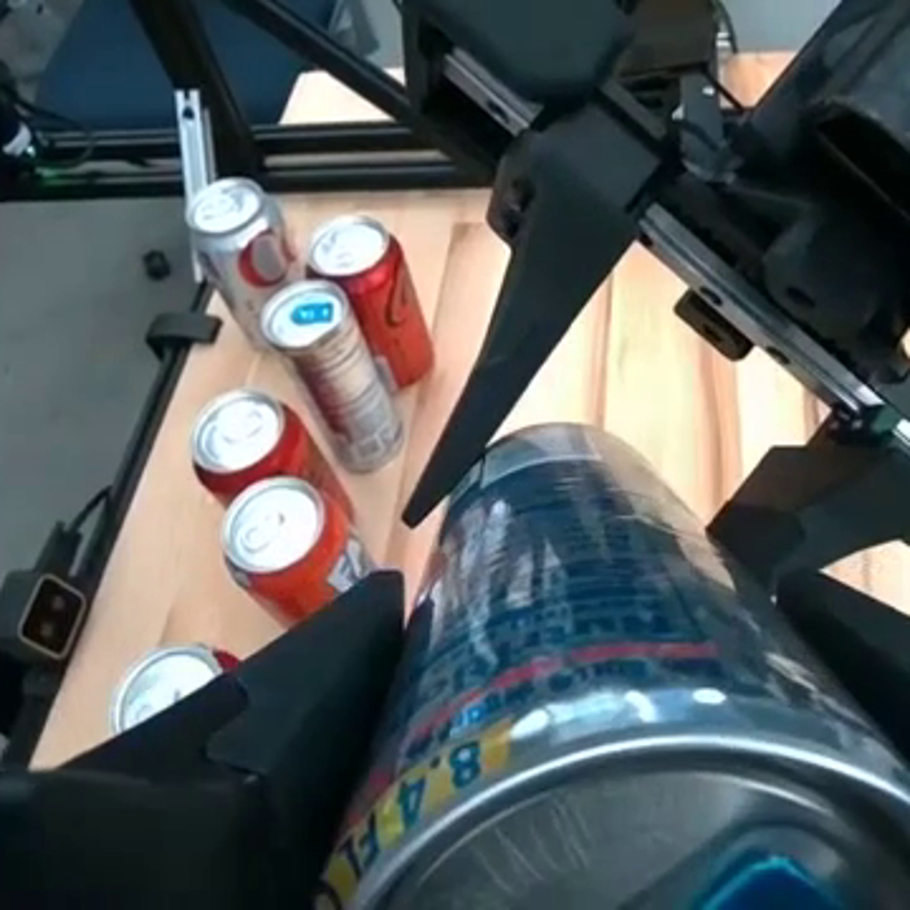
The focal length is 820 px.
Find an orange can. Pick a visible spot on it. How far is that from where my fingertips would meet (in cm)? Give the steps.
Where the fingertips would meet: pixel (603, 600), depth ≈ 10.9 cm
Orange can: pixel (291, 547), depth ≈ 41.0 cm
Forward = object depth - fingertip depth = 41.0 - 10.9 = 30.1 cm
Right of the fingertips ≈ -12.7 cm
Down from the fingertips ≈ 2.5 cm
Total distance = √(forward² + right² + down²) = √(30.1² + (-12.7)² + 2.5²) = 32.8 cm
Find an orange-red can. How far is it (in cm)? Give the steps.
Pixel: (254, 443)
Edge pixels: (190, 443), (321, 454)
Apparent size = √((321 - 190)² + (454 - 443)²) = 131 px
Actual size ≈ 7.2 cm
Depth = focal length · actual size / apparent size = 820 · 7.2 / 131 = 45.1 cm
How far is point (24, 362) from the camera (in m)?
1.819
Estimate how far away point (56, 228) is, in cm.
206.7
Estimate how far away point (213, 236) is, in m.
0.549
